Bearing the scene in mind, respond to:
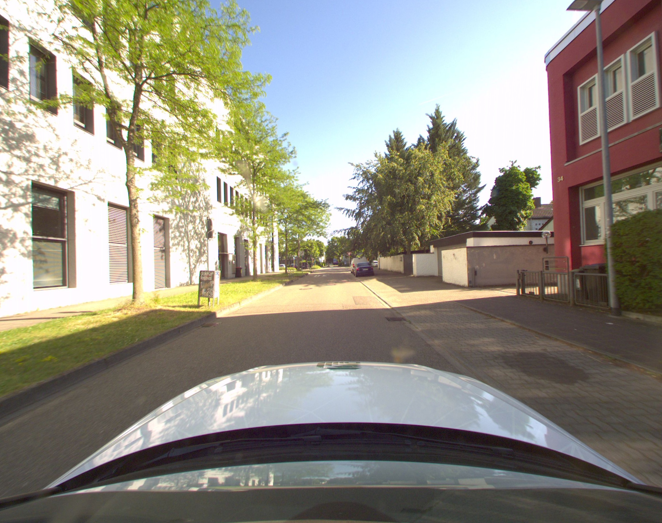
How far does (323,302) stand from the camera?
10195 millimetres

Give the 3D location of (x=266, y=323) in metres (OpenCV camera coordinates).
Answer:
(-1.67, 1.59, 6.94)

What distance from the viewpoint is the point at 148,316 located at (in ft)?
23.8

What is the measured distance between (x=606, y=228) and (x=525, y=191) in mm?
22362

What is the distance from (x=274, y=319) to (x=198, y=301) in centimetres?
436

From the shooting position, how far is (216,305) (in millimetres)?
8893

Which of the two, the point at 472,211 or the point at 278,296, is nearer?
the point at 278,296

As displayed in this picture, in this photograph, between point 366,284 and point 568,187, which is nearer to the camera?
point 568,187

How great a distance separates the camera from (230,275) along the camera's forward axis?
2637 centimetres

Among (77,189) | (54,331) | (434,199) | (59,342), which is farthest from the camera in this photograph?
(434,199)

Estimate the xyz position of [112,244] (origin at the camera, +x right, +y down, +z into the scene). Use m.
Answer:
(-10.50, -0.83, 12.98)

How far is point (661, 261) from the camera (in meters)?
4.94

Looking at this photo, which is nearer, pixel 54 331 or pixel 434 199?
pixel 54 331

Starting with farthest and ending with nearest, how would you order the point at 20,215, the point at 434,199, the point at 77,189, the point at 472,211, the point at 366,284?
1. the point at 472,211
2. the point at 434,199
3. the point at 366,284
4. the point at 77,189
5. the point at 20,215

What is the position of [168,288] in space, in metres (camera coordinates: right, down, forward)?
(-9.76, 1.59, 16.19)

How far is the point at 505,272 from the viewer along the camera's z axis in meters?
12.7

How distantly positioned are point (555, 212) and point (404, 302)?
6145mm

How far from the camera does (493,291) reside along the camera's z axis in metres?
10.6

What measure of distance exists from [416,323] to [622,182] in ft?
28.4

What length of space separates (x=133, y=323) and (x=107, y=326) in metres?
0.53

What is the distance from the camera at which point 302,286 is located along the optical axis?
17.9m

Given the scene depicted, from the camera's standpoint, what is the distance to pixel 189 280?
62.3 ft

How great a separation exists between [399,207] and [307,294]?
15.6 metres
